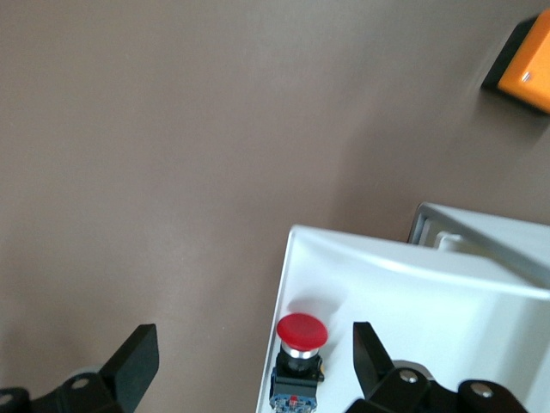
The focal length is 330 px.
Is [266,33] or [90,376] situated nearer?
[90,376]

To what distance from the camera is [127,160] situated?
1.280 feet

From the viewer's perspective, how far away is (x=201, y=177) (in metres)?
0.392

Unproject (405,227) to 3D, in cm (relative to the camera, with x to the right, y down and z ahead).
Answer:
(15.3, 2.4, 39.6)

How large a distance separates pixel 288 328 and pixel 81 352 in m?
0.378

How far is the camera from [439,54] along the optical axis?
346mm

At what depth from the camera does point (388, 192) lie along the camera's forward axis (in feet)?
1.268

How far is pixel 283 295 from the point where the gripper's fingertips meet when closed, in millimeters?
94

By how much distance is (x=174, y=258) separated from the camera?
0.420 meters

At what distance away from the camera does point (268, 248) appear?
1.348ft

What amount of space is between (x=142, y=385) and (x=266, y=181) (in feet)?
0.919

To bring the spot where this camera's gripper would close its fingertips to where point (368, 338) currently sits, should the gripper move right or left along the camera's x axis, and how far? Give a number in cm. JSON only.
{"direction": "right", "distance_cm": 4.7}

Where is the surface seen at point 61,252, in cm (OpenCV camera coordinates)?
(-27.8, 5.8, 42.6)

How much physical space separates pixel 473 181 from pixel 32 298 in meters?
0.582

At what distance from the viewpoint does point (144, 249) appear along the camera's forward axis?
1.374 ft

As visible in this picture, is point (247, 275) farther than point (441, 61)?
Yes

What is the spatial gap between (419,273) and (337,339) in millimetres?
106

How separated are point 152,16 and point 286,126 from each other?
0.596 feet

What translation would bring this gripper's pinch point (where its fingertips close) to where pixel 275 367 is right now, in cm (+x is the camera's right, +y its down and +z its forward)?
(1.0, 6.3, 9.1)

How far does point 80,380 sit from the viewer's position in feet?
0.341

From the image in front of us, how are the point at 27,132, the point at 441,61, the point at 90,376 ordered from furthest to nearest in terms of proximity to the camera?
the point at 27,132 > the point at 441,61 > the point at 90,376

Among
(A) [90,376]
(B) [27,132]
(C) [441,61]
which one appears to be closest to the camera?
(A) [90,376]

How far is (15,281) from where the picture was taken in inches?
17.33

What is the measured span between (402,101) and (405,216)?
0.427ft

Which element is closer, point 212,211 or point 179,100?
point 179,100

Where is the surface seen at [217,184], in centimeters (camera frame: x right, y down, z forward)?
(-7.0, -2.7, 39.3)

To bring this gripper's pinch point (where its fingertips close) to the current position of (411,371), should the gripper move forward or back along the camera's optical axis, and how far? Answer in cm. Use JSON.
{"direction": "back", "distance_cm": 6.0}
